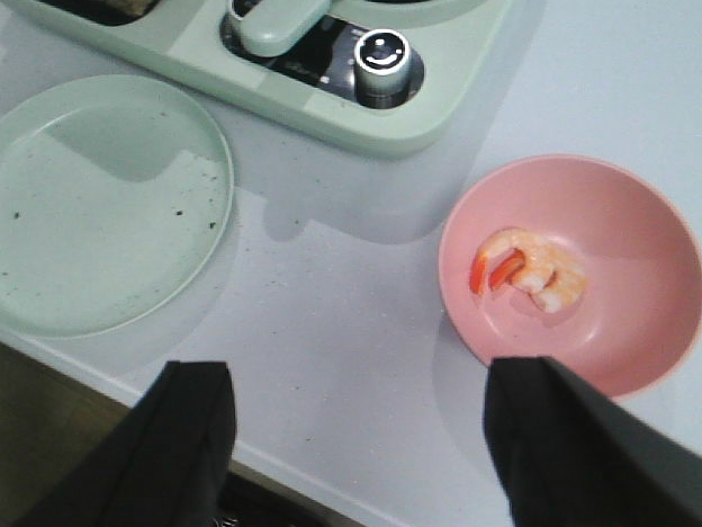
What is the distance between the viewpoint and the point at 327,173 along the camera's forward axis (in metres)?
0.378

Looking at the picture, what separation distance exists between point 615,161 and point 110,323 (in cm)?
34.3

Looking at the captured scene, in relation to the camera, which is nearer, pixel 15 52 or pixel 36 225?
pixel 36 225

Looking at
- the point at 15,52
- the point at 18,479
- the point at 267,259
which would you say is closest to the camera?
the point at 267,259

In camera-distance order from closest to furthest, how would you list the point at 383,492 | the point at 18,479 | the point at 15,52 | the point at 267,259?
1. the point at 383,492
2. the point at 267,259
3. the point at 15,52
4. the point at 18,479

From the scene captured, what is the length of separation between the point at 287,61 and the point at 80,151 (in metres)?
0.165

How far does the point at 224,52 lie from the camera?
34.3 centimetres

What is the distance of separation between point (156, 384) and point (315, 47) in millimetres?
282

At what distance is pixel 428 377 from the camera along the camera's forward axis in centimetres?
33.2

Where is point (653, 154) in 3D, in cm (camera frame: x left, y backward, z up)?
(-20.2, -37.3, 7.3)

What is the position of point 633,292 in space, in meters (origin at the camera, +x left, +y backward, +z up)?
(-0.161, -0.320, -0.016)

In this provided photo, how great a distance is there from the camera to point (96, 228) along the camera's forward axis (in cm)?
36.7

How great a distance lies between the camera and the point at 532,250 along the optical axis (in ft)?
1.096

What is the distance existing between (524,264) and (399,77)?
0.132 metres

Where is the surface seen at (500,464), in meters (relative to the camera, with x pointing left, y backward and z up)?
(-0.028, -0.105, -0.037)

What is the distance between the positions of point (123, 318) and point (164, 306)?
2.5 cm

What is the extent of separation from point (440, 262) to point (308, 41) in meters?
0.164

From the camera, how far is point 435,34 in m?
0.342

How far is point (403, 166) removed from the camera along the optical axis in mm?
378

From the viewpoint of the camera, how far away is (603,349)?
0.316 m

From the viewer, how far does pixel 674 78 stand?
1.287ft

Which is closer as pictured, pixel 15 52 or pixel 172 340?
pixel 172 340

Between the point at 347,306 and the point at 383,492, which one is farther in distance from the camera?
the point at 347,306
